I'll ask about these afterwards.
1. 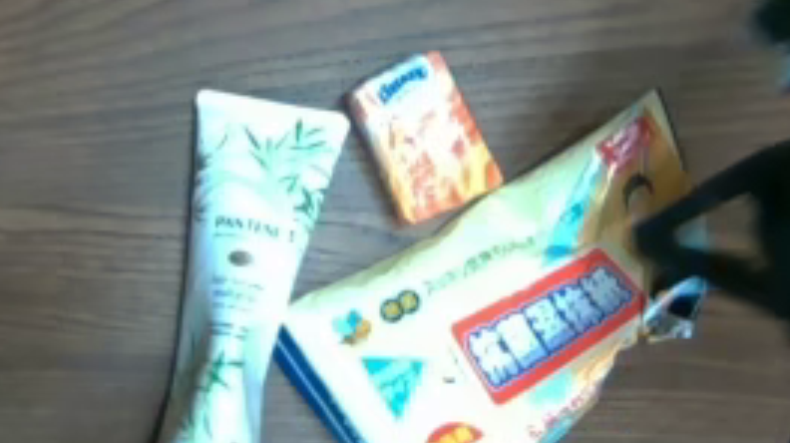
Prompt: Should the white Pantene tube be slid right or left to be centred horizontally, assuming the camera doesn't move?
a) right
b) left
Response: a

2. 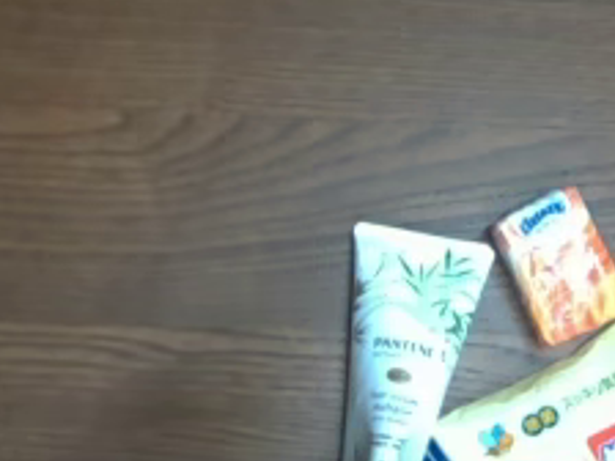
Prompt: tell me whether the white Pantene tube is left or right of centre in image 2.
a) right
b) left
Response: a

